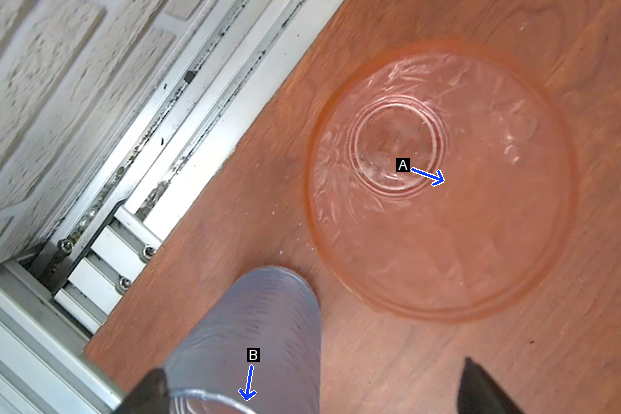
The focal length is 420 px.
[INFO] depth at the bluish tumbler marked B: 14.8 cm
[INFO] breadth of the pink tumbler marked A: 17.0 cm
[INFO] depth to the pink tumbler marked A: 26.8 cm
